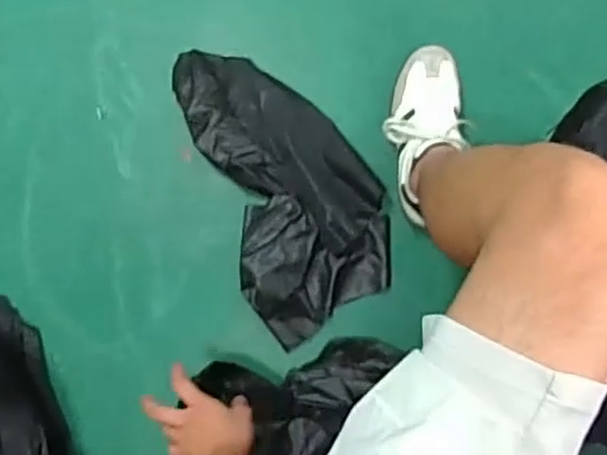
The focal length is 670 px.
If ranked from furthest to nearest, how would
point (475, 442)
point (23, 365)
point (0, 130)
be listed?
point (0, 130) > point (23, 365) > point (475, 442)

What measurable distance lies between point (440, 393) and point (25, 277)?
0.752 meters

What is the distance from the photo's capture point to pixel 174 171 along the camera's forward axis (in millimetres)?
1012

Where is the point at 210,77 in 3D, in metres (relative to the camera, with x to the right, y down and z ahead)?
(-0.139, -0.223, 1.003)

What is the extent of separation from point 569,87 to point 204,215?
23.06 inches

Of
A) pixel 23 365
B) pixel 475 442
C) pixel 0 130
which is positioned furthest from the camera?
pixel 0 130

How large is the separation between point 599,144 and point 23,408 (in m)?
0.794

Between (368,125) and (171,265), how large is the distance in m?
0.359

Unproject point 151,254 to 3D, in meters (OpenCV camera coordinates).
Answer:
(-0.226, 0.040, 1.004)

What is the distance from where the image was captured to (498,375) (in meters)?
0.462

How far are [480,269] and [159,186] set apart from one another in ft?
2.048

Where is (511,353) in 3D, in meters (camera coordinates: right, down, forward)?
(0.144, 0.088, 0.461)

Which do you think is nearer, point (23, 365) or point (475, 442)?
point (475, 442)

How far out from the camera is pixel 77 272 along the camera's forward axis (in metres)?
1.014

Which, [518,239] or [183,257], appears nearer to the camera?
[518,239]

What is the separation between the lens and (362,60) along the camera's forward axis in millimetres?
996

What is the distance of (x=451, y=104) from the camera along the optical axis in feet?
3.094

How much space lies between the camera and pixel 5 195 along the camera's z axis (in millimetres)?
1040

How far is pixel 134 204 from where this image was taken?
1.015 m

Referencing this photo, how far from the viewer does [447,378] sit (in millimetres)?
482

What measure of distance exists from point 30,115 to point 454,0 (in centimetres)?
67.5

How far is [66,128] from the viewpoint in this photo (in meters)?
1.049
